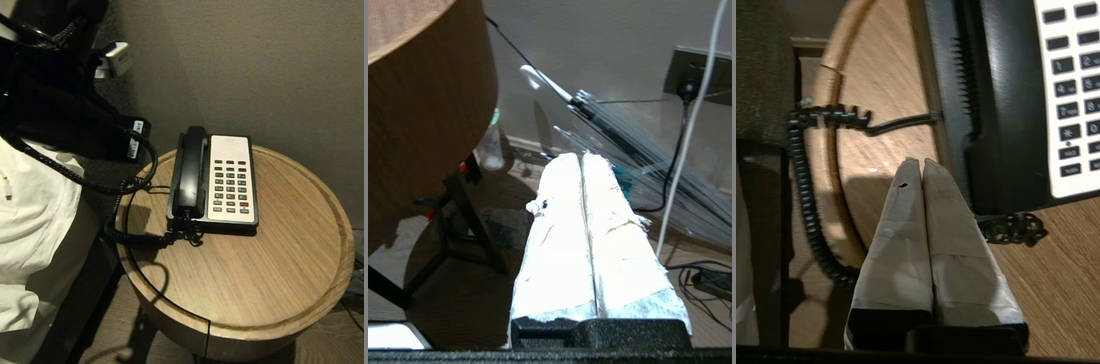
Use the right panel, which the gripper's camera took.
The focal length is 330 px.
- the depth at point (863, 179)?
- 26 cm
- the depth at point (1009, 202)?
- 22 cm
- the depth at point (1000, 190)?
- 21 cm
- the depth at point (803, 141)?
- 24 cm
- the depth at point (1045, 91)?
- 21 cm
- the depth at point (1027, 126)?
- 21 cm
